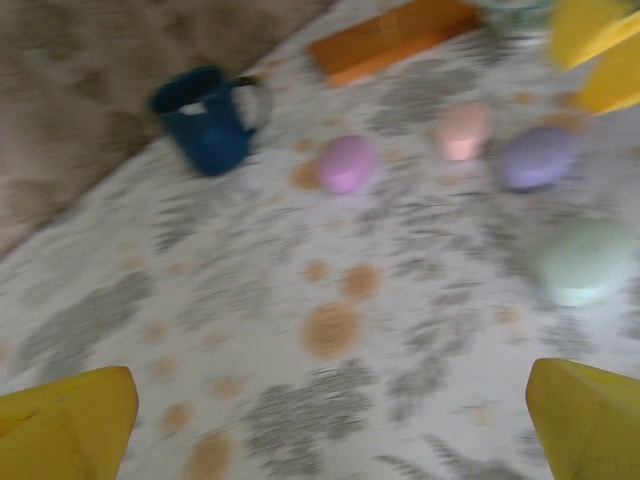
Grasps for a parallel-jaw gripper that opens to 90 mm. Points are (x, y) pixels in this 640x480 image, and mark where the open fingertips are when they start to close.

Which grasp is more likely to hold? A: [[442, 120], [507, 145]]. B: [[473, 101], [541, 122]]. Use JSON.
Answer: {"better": "A", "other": "misses"}

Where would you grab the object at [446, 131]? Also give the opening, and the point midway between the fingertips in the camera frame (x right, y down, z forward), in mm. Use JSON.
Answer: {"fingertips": [[428, 139], [501, 138]], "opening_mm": 62, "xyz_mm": [124, -90, 345]}

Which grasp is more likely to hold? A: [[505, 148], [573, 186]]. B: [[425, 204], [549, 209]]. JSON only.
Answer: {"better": "A", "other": "misses"}

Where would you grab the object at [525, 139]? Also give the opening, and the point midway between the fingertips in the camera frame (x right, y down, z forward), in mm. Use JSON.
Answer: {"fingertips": [[475, 167], [600, 171]], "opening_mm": 86, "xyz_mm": [163, -55, 298]}

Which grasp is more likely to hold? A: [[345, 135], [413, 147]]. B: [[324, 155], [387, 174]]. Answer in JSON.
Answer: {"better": "B", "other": "misses"}

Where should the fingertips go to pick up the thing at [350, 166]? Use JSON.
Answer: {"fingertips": [[310, 194], [381, 147]]}

